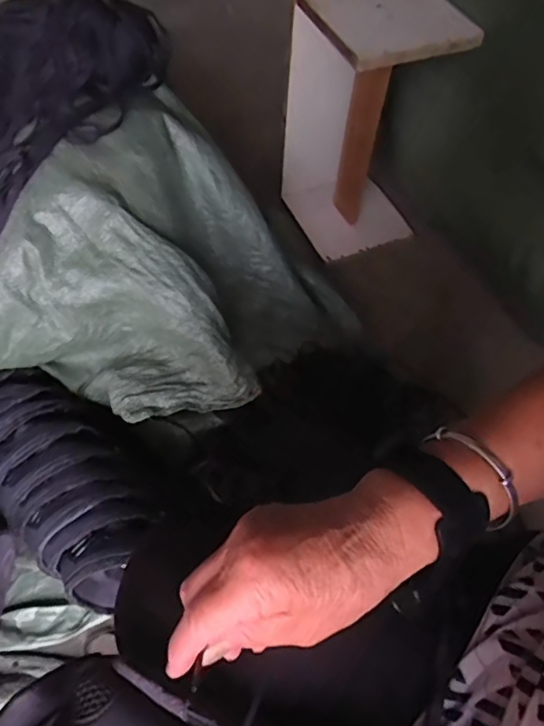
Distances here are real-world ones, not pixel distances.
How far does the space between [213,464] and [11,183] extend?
1.359 feet

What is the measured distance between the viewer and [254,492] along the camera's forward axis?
0.69 m

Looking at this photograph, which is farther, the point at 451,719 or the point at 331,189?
the point at 331,189

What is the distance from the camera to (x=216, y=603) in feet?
0.84

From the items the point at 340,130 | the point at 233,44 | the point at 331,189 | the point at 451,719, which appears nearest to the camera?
the point at 451,719

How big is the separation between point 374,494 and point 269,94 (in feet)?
5.88

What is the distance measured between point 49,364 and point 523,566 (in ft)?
2.22

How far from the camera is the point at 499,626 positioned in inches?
13.04

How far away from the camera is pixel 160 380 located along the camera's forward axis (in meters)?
0.71

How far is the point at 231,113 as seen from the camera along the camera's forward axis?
1917mm

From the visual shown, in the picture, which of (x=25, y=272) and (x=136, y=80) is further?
(x=136, y=80)

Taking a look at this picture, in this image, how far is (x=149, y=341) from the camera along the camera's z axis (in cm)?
75.2

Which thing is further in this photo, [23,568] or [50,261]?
[23,568]

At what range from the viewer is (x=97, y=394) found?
75.2 cm

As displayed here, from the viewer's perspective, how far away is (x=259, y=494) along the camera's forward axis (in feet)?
2.27

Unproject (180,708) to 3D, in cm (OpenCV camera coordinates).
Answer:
(-4.9, 18.3, 28.4)

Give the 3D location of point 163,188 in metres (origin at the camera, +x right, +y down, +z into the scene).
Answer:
(-0.145, -0.235, 0.709)

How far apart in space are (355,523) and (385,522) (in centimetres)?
1.5

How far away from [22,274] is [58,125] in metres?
0.20

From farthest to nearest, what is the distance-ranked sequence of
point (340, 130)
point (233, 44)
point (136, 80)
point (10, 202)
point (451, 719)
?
point (233, 44) > point (340, 130) > point (136, 80) > point (10, 202) > point (451, 719)

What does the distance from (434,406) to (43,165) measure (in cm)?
65.7

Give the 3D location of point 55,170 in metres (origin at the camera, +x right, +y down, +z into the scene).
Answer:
(-0.258, -0.229, 0.629)

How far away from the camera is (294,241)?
107.6 cm
